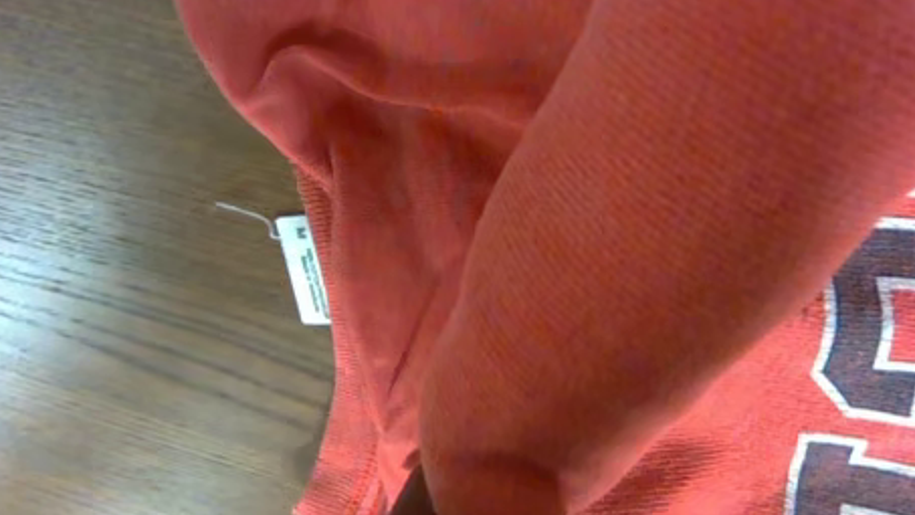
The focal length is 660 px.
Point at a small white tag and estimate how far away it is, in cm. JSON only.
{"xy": [293, 227], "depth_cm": 17.3}
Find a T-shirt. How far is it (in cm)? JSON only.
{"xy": [720, 239], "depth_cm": 7.2}
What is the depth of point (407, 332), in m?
0.15
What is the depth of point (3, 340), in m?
0.21
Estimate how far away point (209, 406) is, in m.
0.21
